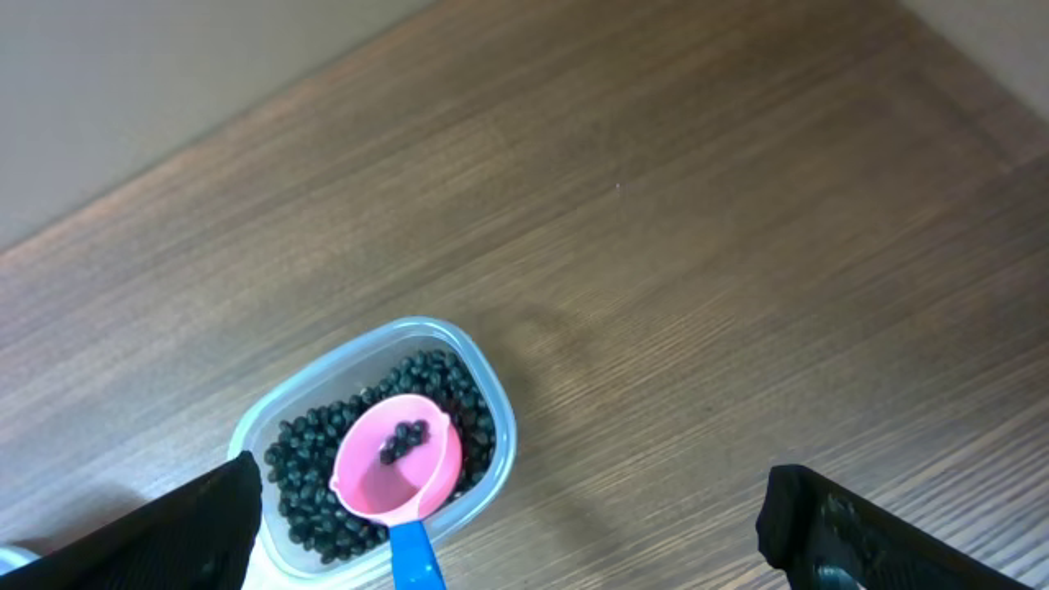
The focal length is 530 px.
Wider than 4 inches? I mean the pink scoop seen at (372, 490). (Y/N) N.
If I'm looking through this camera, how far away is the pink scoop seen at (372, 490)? Approximately 31.5 centimetres.
